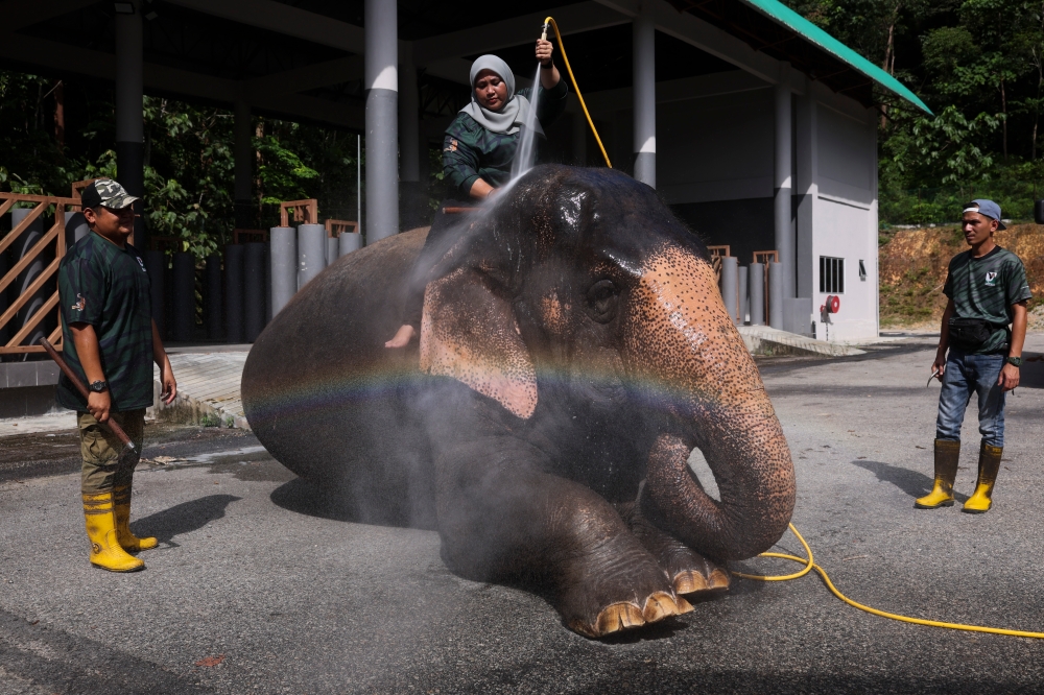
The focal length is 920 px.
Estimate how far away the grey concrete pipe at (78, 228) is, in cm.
953.1
